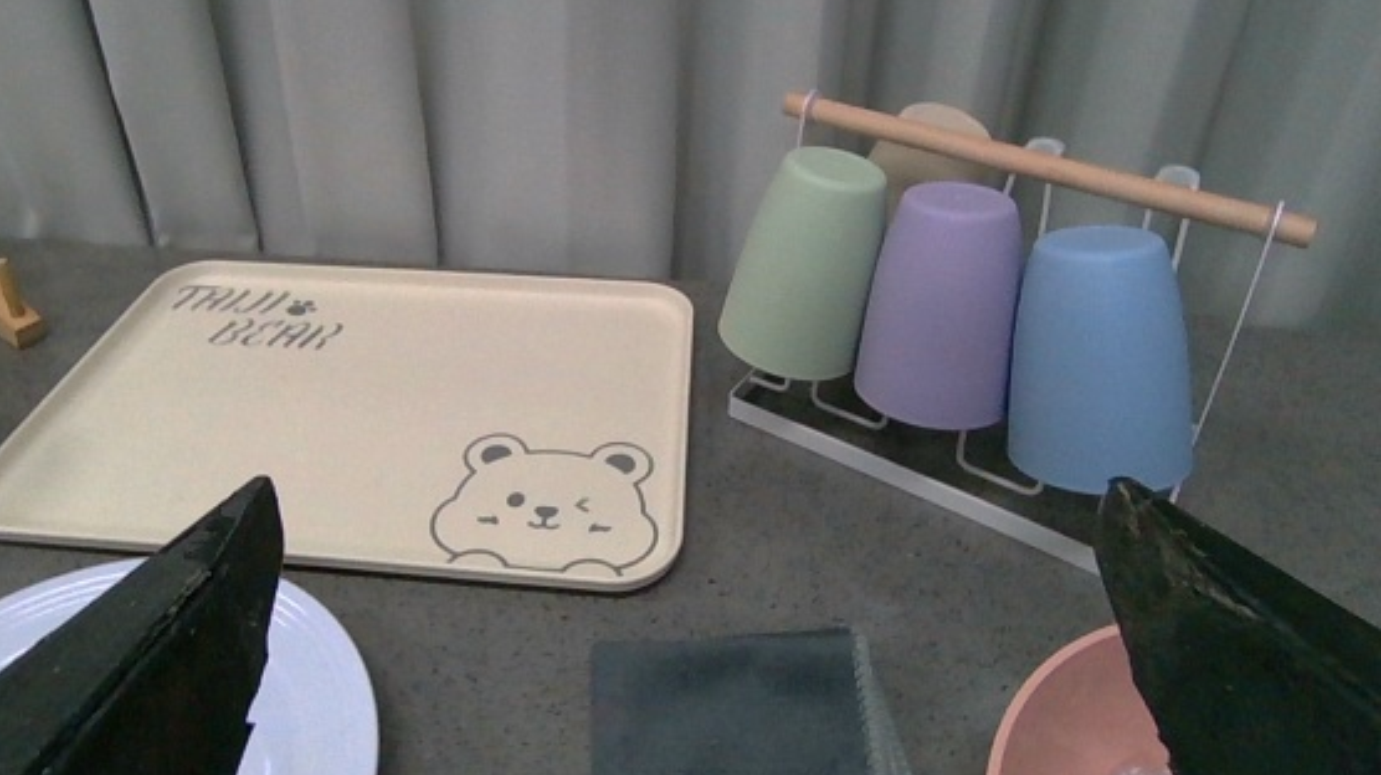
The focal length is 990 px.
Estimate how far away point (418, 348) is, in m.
0.646
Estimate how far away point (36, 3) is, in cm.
66.4
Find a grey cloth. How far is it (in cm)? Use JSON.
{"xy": [748, 753], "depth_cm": 38.1}
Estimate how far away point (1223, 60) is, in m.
0.625
